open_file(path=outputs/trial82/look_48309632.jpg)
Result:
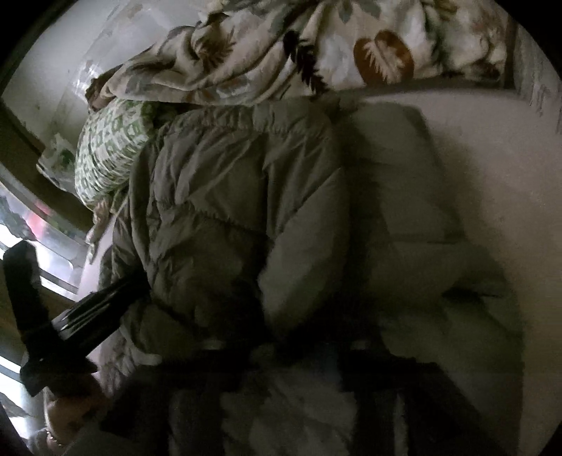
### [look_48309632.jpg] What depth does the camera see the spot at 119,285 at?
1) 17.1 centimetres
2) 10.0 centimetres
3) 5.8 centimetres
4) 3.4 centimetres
1)

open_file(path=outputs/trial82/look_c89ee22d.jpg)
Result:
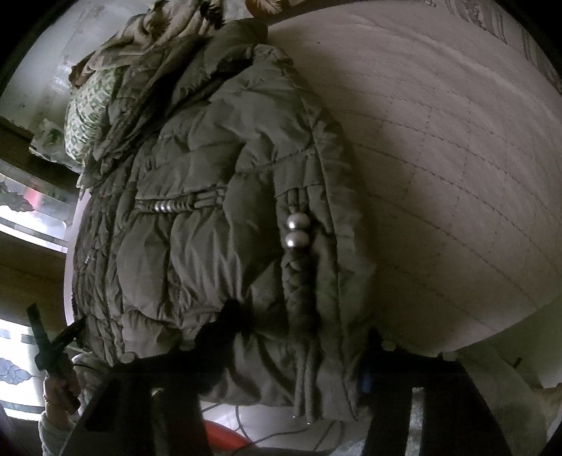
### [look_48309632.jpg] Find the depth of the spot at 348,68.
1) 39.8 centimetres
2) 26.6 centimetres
2)

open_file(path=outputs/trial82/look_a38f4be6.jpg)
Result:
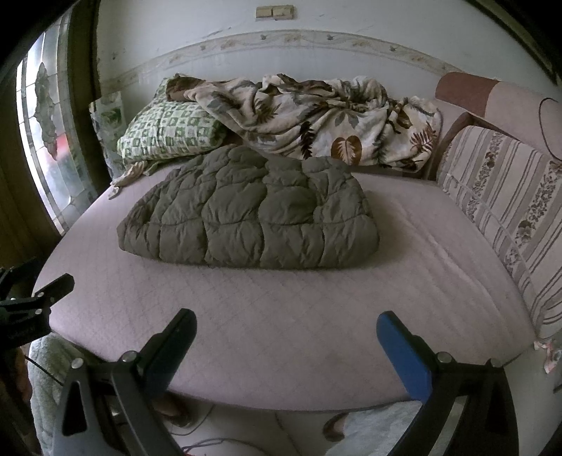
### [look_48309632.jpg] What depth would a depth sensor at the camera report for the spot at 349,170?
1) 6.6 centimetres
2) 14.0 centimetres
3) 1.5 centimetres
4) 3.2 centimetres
2)

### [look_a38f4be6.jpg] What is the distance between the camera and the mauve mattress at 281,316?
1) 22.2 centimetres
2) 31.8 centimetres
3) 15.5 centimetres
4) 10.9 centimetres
2)

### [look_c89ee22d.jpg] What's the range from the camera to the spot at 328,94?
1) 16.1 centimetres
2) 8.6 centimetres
1)

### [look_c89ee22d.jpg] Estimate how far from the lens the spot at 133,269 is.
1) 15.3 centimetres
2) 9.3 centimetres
1)

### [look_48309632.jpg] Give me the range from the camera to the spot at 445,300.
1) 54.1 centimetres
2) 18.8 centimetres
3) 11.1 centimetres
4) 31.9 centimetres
3)

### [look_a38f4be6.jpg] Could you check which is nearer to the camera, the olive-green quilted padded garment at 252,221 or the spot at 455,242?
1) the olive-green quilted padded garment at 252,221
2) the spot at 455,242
1)

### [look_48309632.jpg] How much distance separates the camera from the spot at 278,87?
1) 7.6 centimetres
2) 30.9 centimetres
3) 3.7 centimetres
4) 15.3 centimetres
2)

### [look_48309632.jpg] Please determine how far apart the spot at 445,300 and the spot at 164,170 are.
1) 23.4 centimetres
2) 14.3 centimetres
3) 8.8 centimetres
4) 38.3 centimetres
1)

